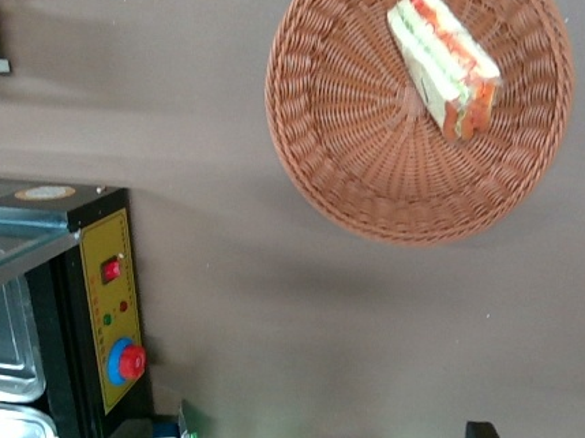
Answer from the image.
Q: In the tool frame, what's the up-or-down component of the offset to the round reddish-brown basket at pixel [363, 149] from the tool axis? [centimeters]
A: 10.2 cm up
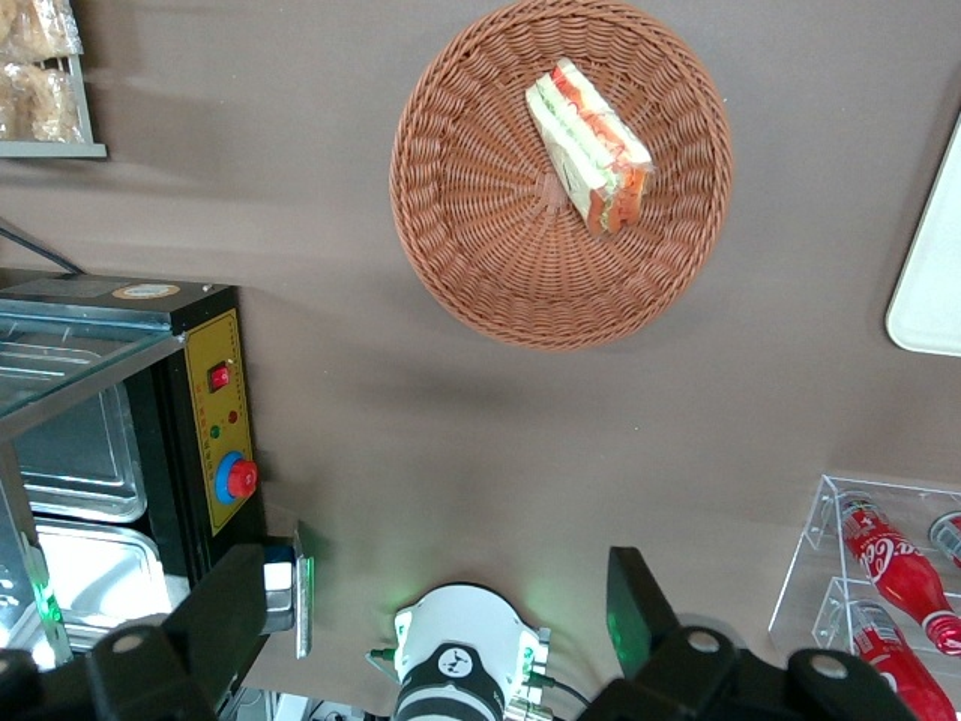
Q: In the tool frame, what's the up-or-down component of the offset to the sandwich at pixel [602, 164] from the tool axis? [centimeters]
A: 15.6 cm up
